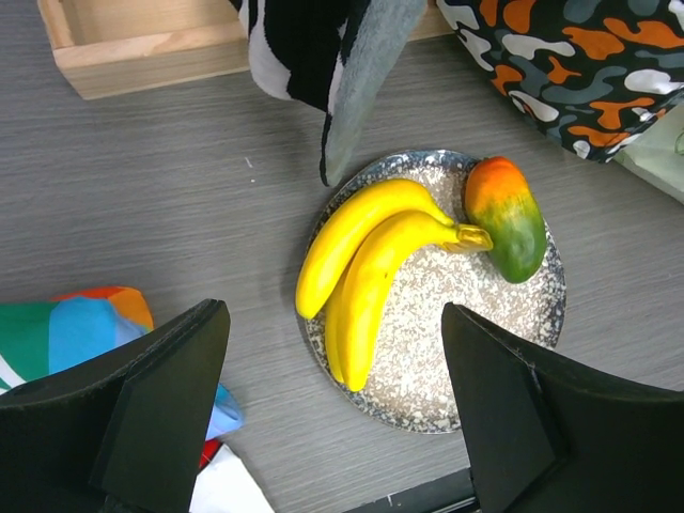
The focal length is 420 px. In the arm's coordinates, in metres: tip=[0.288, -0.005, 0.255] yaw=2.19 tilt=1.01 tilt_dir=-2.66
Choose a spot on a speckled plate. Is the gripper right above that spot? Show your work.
Speckled plate: pixel (540, 321)
Where the gripper would land: (278, 310)
Error right in the picture ≈ 0.267 m
Error up in the picture ≈ -0.013 m
Picture right, in the arm's axes = (cos(yaw), sin(yaw)) = (cos(2.19), sin(2.19)) = (-0.580, 0.814)
Picture up, in the arm's axes = (-sin(yaw), cos(yaw)) = (-0.814, -0.580)
Move = error right × picture right + error up × picture up = 0.267 × (-0.580, 0.814) + (-0.013) × (-0.814, -0.580) = (-0.144, 0.225) m
Target = tip + move = (0.288, -0.005) + (-0.144, 0.225) = (0.144, 0.220) m
Distance to move = √((-0.144)² + 0.225²) = 0.267 m
Lined up (within 0.02 m)? 0.267 ≥ 0.02, so no
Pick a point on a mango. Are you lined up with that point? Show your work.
Mango: pixel (507, 213)
Where the gripper would land: (278, 310)
Error right in the picture ≈ 0.198 m
Error up in the picture ≈ 0.086 m
Picture right, in the arm's axes = (cos(yaw), sin(yaw)) = (cos(2.19), sin(2.19)) = (-0.580, 0.814)
Picture up, in the arm's axes = (-sin(yaw), cos(yaw)) = (-0.814, -0.580)
Move = error right × picture right + error up × picture up = 0.198 × (-0.580, 0.814) + 0.086 × (-0.814, -0.580) = (-0.185, 0.111) m
Target = tip + move = (0.288, -0.005) + (-0.185, 0.111) = (0.103, 0.106) m
Distance to move = √((-0.185)² + 0.111²) = 0.216 m
Lined up (within 0.02 m)? 0.216 ≥ 0.02, so no
